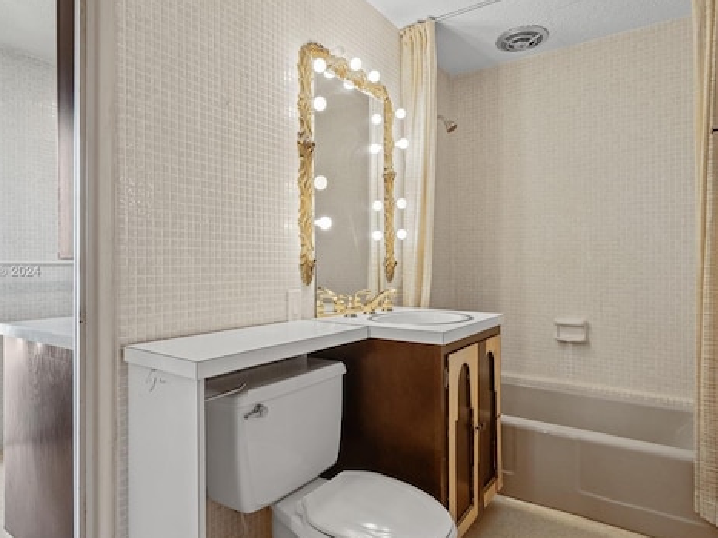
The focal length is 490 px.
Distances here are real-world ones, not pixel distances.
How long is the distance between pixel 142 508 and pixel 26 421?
0.50m

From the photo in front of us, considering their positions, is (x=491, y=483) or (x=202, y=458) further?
(x=491, y=483)

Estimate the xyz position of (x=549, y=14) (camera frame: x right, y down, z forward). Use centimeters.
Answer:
(98, -131, 260)

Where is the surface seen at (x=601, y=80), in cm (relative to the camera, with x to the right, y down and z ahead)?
(135, -105, 284)

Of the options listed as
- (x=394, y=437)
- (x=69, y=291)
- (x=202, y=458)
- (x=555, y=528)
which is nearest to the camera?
(x=202, y=458)

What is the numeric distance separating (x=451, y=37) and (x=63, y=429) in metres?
2.67

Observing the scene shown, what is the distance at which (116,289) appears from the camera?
4.40 feet

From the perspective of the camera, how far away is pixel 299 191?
1994 mm

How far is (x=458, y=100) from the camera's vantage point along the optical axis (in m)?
3.32

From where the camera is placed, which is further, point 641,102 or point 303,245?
point 641,102

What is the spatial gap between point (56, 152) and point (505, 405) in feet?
8.38

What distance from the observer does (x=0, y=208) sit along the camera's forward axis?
4.64ft

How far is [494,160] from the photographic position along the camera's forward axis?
125 inches

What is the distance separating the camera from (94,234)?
4.34 feet

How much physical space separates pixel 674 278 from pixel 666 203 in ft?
1.29

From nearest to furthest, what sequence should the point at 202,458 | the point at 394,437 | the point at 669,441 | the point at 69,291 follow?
the point at 202,458
the point at 69,291
the point at 394,437
the point at 669,441

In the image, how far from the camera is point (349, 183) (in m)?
2.32

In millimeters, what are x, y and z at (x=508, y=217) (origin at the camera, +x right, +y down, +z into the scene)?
(926, -321, 3138)

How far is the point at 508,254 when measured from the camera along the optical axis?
3.13 meters

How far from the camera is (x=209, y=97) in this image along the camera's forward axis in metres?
1.62

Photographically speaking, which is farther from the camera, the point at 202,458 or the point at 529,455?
the point at 529,455

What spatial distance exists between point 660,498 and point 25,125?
263 cm

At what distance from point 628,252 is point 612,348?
53 centimetres
